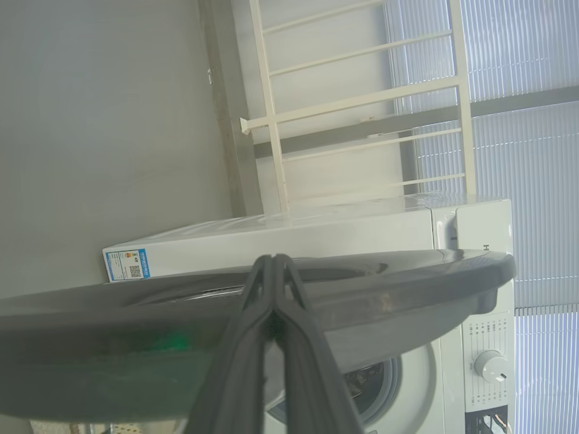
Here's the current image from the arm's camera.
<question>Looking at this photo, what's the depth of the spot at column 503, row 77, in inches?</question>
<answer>Estimated at 41 inches.</answer>
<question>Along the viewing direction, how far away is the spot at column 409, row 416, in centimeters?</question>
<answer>That's 55 centimeters.</answer>
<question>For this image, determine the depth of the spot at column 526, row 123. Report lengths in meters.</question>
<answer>1.06 meters, roughly.</answer>
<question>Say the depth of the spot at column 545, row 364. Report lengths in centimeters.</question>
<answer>Roughly 117 centimeters from the viewpoint.</answer>
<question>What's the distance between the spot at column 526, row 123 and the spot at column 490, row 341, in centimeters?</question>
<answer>About 95 centimeters.</answer>
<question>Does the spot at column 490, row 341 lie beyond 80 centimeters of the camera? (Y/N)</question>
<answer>N</answer>
